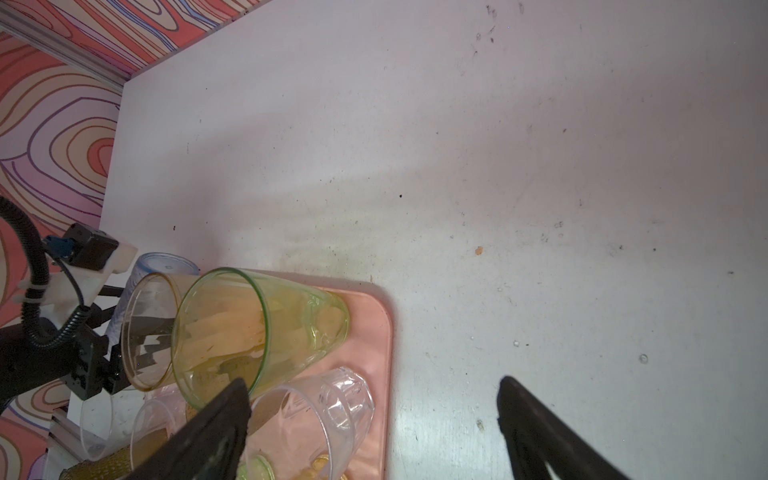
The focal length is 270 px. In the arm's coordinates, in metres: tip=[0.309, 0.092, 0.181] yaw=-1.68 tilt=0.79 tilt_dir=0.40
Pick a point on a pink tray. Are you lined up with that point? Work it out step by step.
Pink tray: at (364, 354)
Spot straight below the gripper: (449, 334)
Gap right in the picture ≈ -0.085 m
Gap up in the picture ≈ -0.021 m
Picture right, in the arm's axes = (cos(yaw), sin(yaw)) = (cos(-1.68), sin(-1.68)) = (-0.109, -0.994)
Picture up, in the arm's axes = (-sin(yaw), cos(yaw)) = (0.994, -0.109)
Move = gap right * picture right + gap up * picture up = -0.085 * (-0.109, -0.994) + (-0.021) * (0.994, -0.109) = (-0.012, 0.087) m
Target = tip + move = (0.309, 0.092) + (-0.012, 0.087) = (0.297, 0.179) m
Distance to move = sqrt((-0.012)^2 + 0.087^2) = 0.088 m
Lined up (within 0.02 m)? 0.088 >= 0.02, so no
